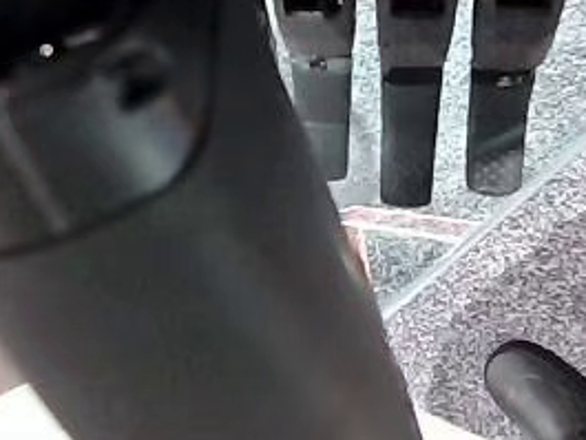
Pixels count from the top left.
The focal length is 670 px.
> is the point at (341,244) more distant from the lens than the point at (414,330)
no
> What's the camera depth reading for the point at (551,120)? Round it.
0.56 m
> Tell me the distance between the camera and the point at (235,3). Round it.
0.06 m
